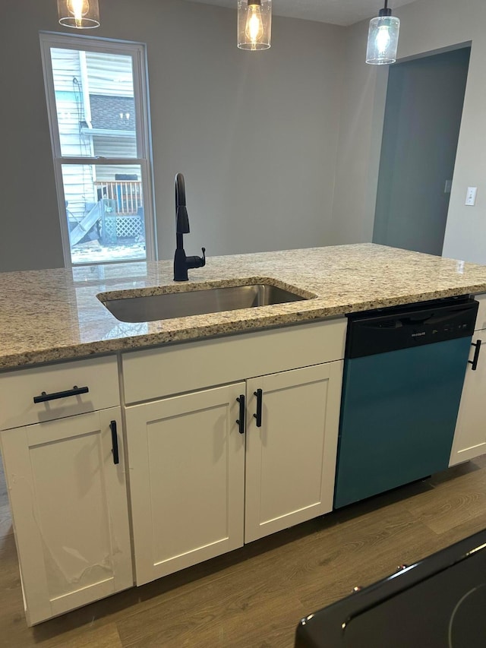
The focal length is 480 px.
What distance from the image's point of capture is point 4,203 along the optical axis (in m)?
3.42

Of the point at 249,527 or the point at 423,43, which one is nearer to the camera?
the point at 249,527

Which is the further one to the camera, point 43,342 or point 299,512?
point 299,512

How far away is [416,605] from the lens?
54 cm

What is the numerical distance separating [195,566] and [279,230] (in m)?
3.32

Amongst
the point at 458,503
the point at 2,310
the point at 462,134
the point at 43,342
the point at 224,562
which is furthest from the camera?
the point at 462,134

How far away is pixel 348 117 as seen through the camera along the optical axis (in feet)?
14.2

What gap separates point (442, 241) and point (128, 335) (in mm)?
3982

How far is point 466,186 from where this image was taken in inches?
129

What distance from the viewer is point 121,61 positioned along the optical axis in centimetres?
362

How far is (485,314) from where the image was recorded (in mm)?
1970

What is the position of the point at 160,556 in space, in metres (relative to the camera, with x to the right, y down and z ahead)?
(-0.27, 0.75, 1.54)

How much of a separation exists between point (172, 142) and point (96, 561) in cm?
323

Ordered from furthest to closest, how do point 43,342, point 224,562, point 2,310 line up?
point 224,562 > point 2,310 > point 43,342

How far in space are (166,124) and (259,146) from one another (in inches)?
33.7

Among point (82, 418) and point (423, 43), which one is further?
point (423, 43)

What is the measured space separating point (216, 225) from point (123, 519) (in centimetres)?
312

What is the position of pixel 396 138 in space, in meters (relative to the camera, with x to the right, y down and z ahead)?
(1.33, -1.61, 4.15)

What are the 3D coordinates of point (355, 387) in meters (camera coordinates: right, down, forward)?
(0.41, 0.23, 1.72)

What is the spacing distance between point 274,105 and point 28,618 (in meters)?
3.99

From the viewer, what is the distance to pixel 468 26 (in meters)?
3.11

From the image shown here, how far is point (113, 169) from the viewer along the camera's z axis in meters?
3.83

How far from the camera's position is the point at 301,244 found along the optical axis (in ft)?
15.4
